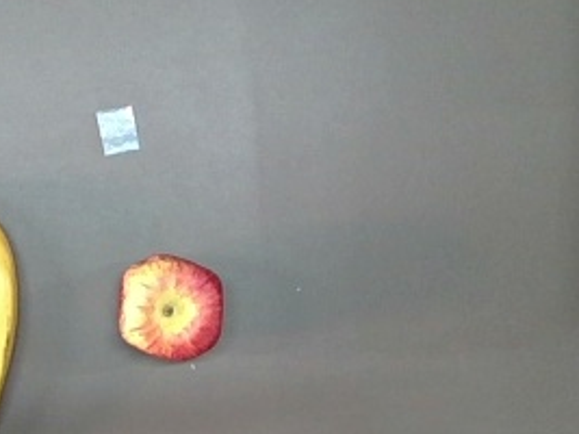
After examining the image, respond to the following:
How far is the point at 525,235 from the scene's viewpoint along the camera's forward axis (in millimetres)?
617

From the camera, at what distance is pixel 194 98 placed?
0.574 meters

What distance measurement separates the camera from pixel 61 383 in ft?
1.812

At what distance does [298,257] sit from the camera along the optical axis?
586mm

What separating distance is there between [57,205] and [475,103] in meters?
0.294

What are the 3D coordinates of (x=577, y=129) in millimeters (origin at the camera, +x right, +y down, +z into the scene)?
(193, -58, 626)

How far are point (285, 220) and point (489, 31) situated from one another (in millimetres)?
189

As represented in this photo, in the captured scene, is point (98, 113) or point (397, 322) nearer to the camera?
point (98, 113)

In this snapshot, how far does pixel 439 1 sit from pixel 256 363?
0.902ft

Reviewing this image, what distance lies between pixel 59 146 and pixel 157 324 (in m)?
0.144

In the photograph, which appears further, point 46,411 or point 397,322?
point 397,322

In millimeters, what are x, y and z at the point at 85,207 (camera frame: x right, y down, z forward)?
(-138, -7, 558)

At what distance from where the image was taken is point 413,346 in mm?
600

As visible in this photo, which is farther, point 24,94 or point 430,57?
point 430,57

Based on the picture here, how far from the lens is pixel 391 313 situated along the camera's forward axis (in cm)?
59.7

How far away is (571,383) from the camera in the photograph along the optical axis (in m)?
0.622

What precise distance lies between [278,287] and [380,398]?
10.5 centimetres

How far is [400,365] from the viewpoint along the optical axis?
1.962ft

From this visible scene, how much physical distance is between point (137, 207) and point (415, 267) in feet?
0.640

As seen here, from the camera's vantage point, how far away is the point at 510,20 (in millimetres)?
618

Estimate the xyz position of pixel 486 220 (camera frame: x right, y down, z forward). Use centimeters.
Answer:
(13.2, 0.4, 61.2)
